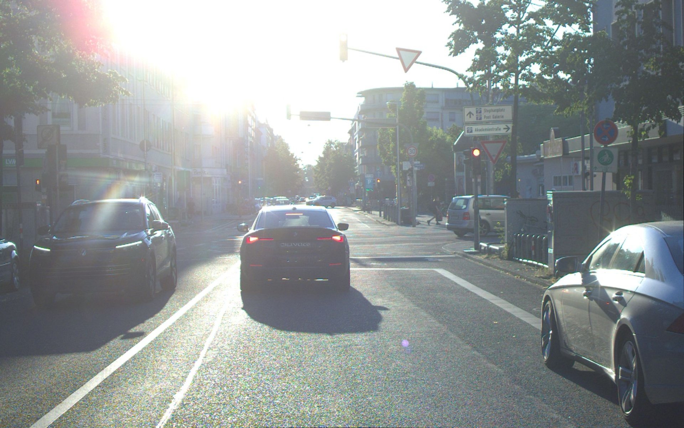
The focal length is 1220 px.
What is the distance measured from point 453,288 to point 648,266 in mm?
12802

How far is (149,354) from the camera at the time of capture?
39.7ft

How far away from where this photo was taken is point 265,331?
1412cm

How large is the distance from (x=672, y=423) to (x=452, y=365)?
11.5 ft

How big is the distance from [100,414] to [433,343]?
5.20 metres

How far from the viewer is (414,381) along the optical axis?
10338 millimetres

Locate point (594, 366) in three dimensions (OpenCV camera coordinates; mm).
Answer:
(2142, 1312, 10273)

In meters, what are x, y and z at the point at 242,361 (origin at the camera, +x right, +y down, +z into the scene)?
(-0.92, 1.42, 11.53)

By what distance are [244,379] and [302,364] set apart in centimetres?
109

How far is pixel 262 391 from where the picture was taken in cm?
967

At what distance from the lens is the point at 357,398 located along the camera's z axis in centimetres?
942

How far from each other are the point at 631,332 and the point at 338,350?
183 inches

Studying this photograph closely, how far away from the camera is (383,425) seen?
8.29 meters

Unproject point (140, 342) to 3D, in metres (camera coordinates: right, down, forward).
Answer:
(-2.18, 1.44, 13.34)

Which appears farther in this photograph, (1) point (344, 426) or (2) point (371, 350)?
(2) point (371, 350)

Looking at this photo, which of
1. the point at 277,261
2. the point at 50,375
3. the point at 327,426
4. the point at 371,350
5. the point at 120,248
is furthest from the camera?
the point at 277,261

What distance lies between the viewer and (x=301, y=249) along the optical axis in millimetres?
19905

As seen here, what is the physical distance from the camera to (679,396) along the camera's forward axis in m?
7.61

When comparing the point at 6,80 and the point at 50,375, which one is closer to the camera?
the point at 50,375

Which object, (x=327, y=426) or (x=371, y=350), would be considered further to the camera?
(x=371, y=350)

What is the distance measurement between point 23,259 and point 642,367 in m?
16.4

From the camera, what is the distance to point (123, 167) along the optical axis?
60302 mm

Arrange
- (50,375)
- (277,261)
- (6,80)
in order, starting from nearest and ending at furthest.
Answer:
(50,375)
(277,261)
(6,80)
